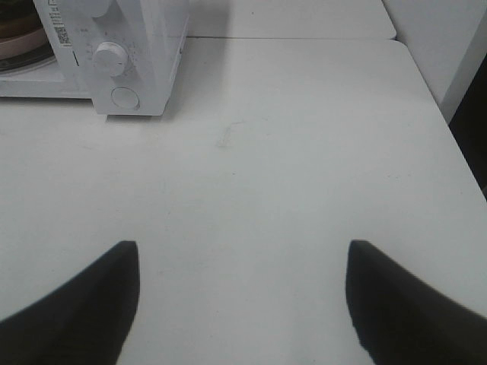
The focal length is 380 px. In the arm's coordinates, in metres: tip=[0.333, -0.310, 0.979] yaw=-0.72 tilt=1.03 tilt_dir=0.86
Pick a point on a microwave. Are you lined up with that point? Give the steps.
Microwave: at (144, 46)
Where the gripper would land if it went straight down: below the picture
Error right in the picture ~ -0.112 m
Error up in the picture ~ 0.341 m
Picture right, in the arm's axes = (cos(yaw), sin(yaw)) = (cos(-0.72), sin(-0.72)) = (0.752, -0.659)
Picture up, in the arm's axes = (-sin(yaw), cos(yaw)) = (0.659, 0.752)
Move = error right * picture right + error up * picture up = -0.112 * (0.752, -0.659) + 0.341 * (0.659, 0.752) = (0.140, 0.330) m
Goal = tip + move = (0.333, -0.310) + (0.140, 0.330) = (0.473, 0.020) m
Distance to move = sqrt(0.140**2 + 0.330**2) = 0.358 m
Lined up (within 0.02 m)? 0.358 >= 0.02, so no
